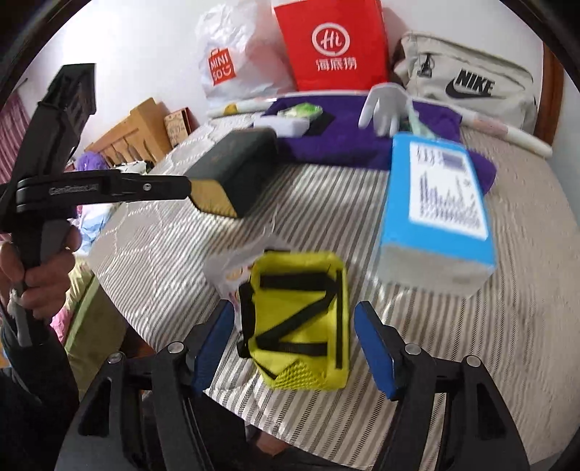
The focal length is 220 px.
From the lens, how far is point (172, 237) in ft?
0.894

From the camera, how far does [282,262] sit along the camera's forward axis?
16.2 centimetres

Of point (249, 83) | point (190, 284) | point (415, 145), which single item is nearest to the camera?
point (415, 145)

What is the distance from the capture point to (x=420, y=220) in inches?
5.26

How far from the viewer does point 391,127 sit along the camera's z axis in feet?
0.898

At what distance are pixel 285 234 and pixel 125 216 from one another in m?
0.358

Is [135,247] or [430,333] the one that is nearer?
[430,333]

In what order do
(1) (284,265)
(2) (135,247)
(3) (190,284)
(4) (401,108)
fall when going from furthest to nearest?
(2) (135,247) > (4) (401,108) > (3) (190,284) > (1) (284,265)

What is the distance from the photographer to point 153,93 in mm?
689

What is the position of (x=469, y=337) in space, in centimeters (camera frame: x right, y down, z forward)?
(14.2, 7.4, 12.9)

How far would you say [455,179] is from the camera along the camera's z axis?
0.486 ft

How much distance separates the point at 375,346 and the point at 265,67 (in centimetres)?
58.4

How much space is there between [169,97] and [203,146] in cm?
61.6

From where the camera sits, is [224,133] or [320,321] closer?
[320,321]

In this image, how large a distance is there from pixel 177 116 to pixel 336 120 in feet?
2.536

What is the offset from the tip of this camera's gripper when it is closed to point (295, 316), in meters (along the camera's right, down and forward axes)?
(-0.001, 0.013, 0.026)

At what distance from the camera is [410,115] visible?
0.234 metres

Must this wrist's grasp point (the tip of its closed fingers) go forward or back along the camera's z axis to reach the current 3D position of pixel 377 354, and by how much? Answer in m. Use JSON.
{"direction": "back", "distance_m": 0.049}

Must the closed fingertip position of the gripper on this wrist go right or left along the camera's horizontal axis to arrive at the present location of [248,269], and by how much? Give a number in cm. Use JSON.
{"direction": "left", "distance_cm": 4.3}

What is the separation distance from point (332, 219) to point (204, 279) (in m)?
0.149

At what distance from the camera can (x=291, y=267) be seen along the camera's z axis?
0.534 ft

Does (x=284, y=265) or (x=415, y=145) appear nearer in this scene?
(x=284, y=265)

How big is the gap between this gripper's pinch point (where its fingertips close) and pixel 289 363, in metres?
0.040

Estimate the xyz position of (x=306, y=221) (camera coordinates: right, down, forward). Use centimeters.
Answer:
(1.2, -2.6, 23.4)

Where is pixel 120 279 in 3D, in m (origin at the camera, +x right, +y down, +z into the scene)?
(-0.260, 0.049, 0.255)

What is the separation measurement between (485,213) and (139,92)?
1.299m

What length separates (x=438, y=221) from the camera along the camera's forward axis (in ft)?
0.425
